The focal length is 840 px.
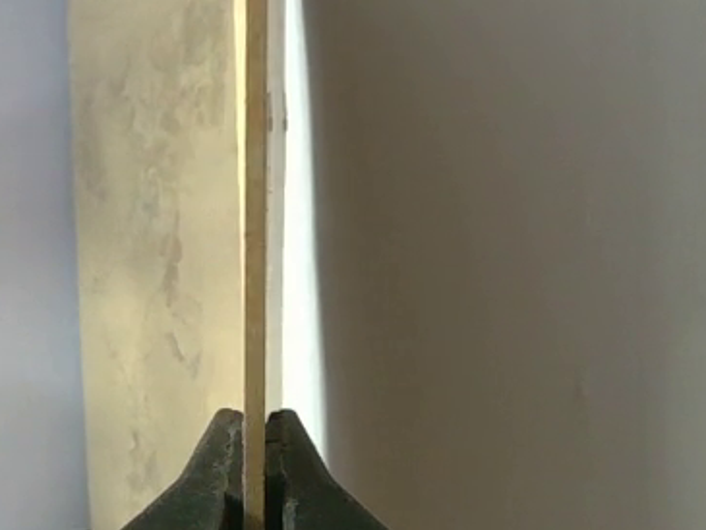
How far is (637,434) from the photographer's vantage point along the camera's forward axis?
0.253m

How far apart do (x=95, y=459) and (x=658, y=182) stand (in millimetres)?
706

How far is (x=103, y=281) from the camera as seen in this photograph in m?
0.752

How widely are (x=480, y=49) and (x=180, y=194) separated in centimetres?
30.8

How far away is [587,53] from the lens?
26.6 centimetres

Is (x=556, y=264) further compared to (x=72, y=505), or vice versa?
(x=72, y=505)

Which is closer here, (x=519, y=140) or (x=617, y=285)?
(x=617, y=285)

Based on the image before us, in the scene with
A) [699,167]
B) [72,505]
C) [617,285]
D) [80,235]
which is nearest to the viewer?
[699,167]

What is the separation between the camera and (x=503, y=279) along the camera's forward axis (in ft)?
0.981

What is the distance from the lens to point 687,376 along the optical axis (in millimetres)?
238

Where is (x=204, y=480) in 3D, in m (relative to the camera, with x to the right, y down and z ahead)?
(-0.019, 0.027, 0.103)

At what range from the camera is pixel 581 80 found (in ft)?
0.880

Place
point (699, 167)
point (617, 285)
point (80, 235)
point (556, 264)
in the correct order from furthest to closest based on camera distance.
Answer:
point (80, 235), point (556, 264), point (617, 285), point (699, 167)

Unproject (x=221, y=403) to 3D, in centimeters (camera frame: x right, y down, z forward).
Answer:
(-8.4, 8.8, 52.4)

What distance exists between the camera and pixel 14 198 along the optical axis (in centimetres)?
84.0

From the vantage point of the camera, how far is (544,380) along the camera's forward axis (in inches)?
11.18

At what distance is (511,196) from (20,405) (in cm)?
71.0

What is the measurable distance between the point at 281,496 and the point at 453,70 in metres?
0.245

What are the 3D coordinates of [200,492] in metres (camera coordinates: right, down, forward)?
(-0.018, 0.027, 0.098)

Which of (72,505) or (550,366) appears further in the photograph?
(72,505)

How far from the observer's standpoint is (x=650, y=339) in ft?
0.813

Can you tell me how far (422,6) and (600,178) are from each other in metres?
0.111

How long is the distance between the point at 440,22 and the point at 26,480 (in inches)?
28.85
